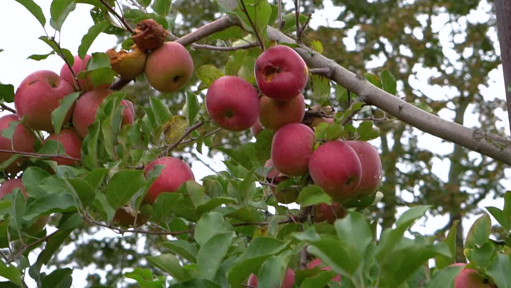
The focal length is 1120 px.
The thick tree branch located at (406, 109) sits 1.52 m from the camera.
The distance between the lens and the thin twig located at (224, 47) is 1.66 m.
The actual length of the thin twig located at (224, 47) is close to 0.10 m.
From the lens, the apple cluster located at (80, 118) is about 1.52 m away.
